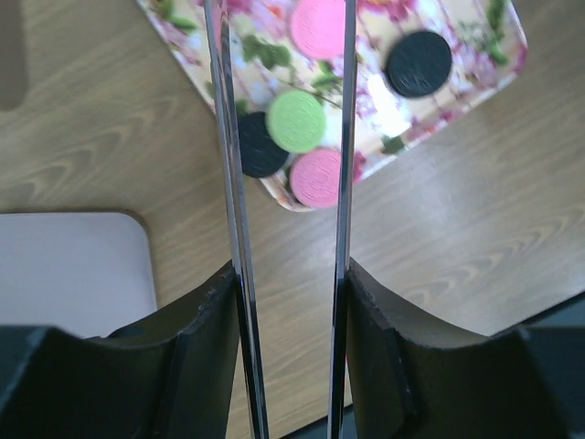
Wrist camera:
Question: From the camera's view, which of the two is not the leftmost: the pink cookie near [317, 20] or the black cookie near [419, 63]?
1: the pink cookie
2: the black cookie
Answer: 2

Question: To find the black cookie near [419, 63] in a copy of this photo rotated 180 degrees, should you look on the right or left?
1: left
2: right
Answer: 1

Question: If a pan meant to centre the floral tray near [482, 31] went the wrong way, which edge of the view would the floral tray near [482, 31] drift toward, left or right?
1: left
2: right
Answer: 2

